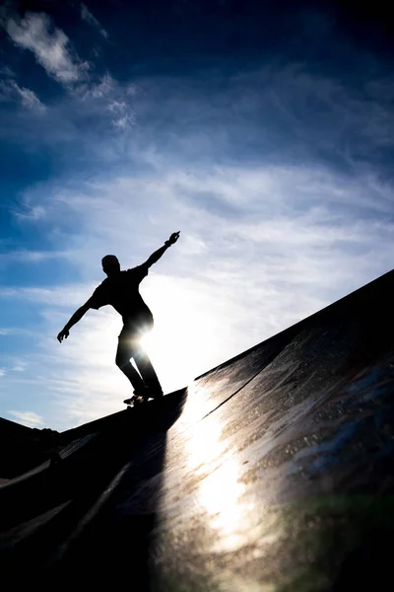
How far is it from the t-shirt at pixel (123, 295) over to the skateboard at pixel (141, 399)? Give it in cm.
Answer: 123.2 cm
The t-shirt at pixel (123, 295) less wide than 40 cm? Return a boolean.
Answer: false
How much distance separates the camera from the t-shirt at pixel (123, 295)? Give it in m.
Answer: 4.755 m
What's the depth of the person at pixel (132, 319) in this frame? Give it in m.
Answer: 4.760 m
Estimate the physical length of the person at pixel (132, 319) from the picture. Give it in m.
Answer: 1.722 m
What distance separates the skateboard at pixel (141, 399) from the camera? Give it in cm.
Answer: 436.3 cm
